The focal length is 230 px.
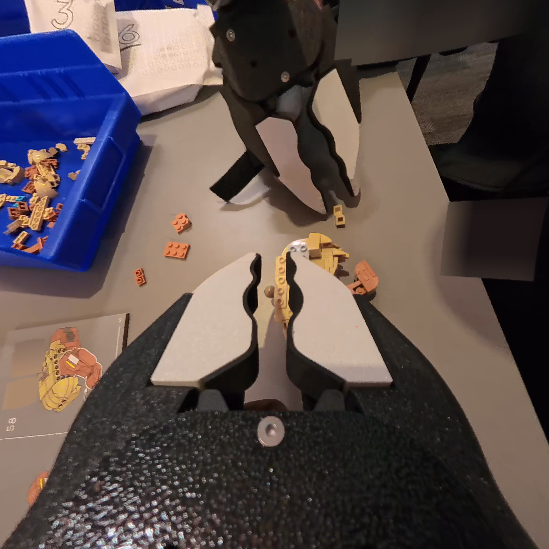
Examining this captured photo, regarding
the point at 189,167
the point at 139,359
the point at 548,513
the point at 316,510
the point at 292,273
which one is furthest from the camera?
the point at 189,167

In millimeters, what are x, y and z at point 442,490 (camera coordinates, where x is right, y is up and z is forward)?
(30, -39, 41)

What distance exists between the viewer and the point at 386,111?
0.260 metres

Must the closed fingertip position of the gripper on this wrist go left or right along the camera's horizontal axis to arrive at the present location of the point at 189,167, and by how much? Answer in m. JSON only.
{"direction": "left", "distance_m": 0.101}

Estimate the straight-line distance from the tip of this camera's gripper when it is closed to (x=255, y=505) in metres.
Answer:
0.115

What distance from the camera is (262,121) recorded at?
17.8cm

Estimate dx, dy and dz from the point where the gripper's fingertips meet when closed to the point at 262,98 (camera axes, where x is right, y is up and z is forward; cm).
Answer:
(-0.8, 11.7, 2.5)

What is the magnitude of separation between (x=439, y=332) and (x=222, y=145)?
0.295 meters

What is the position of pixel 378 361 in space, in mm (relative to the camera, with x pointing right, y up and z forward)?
(31, -26, 68)

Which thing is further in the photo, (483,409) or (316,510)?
(483,409)

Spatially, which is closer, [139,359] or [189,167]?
[139,359]

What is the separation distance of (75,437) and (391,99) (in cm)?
36.6

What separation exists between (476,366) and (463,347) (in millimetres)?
14

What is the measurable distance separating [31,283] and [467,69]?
214.3 centimetres

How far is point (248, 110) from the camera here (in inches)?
6.85

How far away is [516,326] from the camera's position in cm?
22.2

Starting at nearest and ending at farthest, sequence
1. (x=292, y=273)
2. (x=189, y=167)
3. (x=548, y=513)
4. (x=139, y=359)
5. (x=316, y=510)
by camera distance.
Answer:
(x=316, y=510)
(x=139, y=359)
(x=292, y=273)
(x=548, y=513)
(x=189, y=167)

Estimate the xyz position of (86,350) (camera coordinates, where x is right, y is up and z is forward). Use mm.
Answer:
(-173, -69, 212)

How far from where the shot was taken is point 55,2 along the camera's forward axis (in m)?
0.272

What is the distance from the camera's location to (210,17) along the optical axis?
0.304 metres

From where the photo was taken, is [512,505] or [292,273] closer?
[292,273]

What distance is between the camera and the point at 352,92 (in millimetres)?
172

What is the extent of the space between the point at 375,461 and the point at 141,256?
25.8cm

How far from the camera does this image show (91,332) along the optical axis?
217 mm

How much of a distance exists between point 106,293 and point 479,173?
0.409 meters

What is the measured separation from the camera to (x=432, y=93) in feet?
4.338

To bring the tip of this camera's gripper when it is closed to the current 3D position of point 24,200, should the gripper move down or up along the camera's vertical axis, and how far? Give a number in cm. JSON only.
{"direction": "up", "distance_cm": 8.1}
